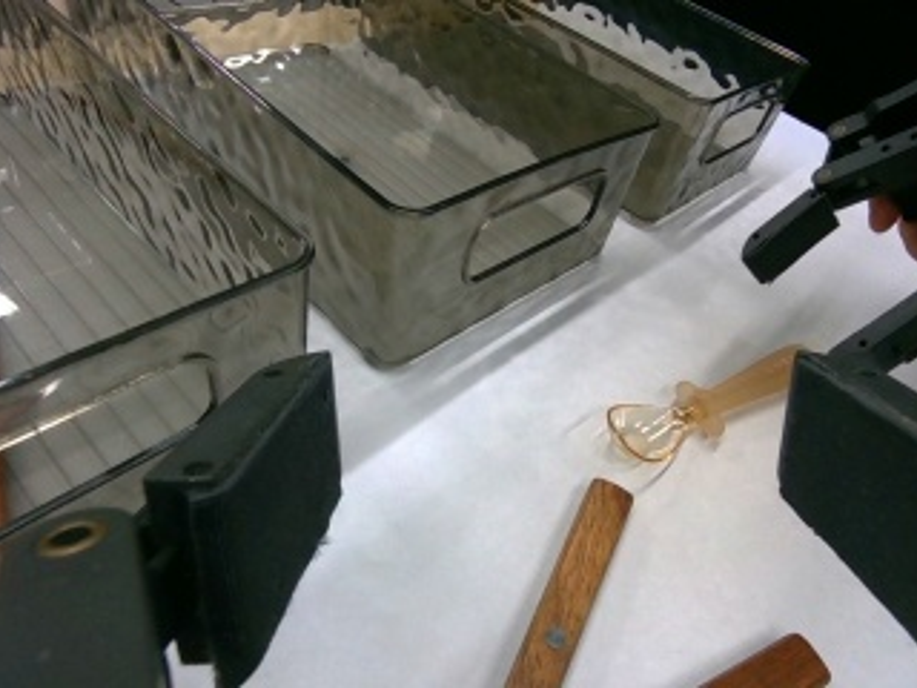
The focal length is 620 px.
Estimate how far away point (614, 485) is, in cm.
21.8
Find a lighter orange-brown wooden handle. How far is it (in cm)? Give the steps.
Location: (563, 609)
Opposite edges: (550, 580), (595, 599)
Span in pixels = sqrt((595 - 550)**2 + (599 - 580)**2) = 49 px
Actual span ~ 1.5 cm
Distance = focal length * actual span / span in pixels = 620 * 1.5 / 49 = 19.0 cm
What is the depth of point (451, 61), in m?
0.353
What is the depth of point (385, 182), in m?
0.326
